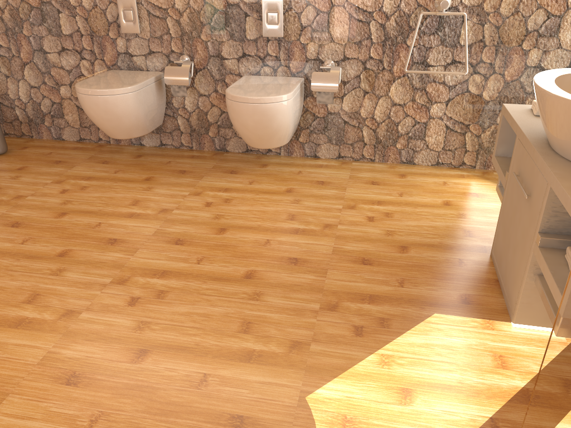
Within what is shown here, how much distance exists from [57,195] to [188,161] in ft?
2.60

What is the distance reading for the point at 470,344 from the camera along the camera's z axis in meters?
1.63

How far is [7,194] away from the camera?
2680mm

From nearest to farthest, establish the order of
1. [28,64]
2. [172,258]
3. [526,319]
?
1. [526,319]
2. [172,258]
3. [28,64]

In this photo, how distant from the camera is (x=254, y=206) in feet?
8.35

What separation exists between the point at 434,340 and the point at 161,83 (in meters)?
2.24

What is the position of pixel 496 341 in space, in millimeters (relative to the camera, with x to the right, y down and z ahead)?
(702, 424, 1644)

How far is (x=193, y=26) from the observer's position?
9.53 ft

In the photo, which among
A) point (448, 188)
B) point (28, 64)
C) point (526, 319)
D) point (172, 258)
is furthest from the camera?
point (28, 64)

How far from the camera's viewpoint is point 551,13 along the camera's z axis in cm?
251

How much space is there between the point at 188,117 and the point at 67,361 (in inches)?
76.4

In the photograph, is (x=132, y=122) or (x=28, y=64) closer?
(x=132, y=122)

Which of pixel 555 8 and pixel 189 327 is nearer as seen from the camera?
pixel 189 327

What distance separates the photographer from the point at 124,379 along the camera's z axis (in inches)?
59.0

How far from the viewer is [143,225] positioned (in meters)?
2.36

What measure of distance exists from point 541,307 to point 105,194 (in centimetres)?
214

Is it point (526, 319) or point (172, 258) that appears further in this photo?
point (172, 258)

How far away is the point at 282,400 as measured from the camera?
1.43 metres

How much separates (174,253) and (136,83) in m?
1.17

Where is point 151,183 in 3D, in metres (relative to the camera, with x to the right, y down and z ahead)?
(-0.76, -0.17, 2.81)

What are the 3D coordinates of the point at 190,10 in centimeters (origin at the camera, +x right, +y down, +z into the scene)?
(-55, -118, 287)

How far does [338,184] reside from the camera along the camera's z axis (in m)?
2.78

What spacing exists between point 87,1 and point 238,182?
4.71 ft
